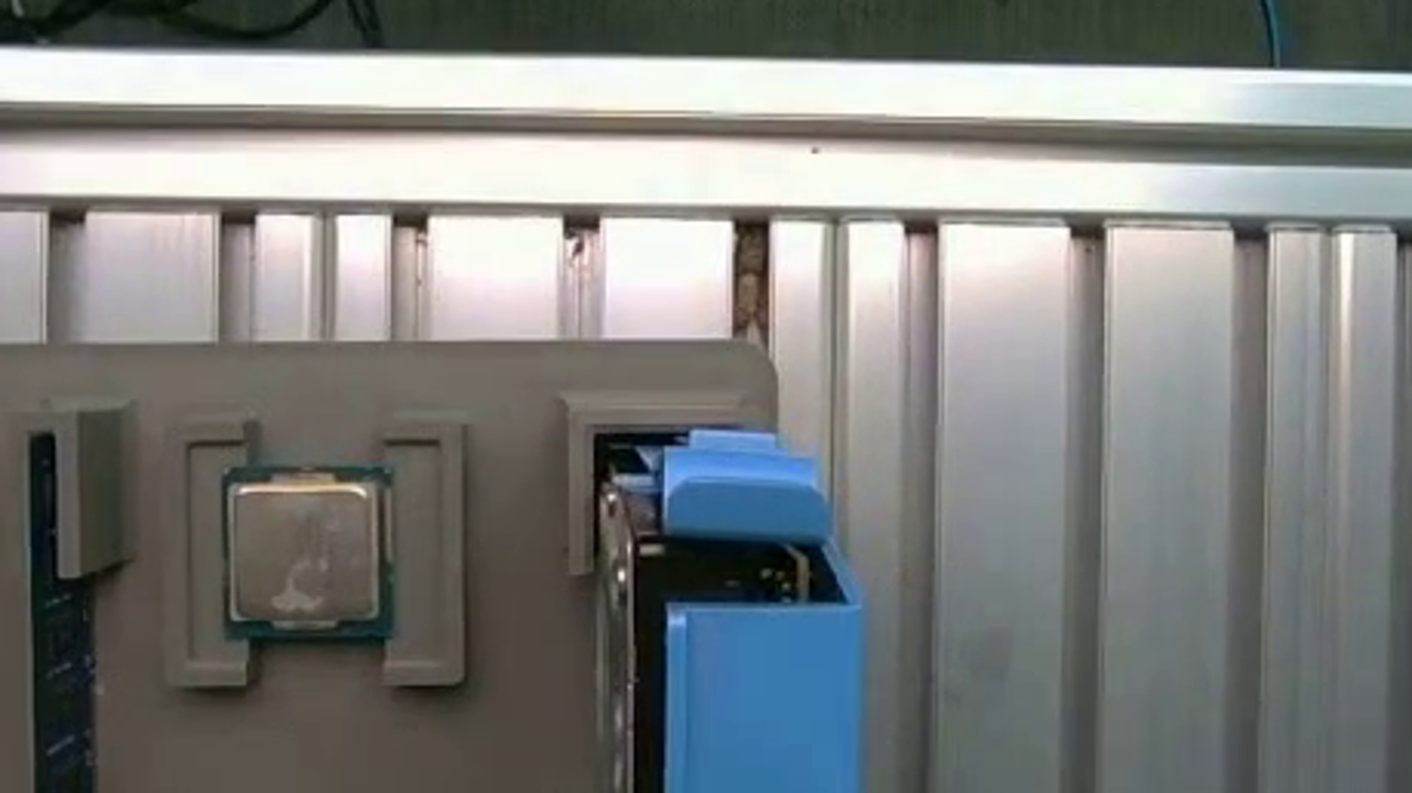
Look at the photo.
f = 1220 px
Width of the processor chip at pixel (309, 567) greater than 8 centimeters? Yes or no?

No.

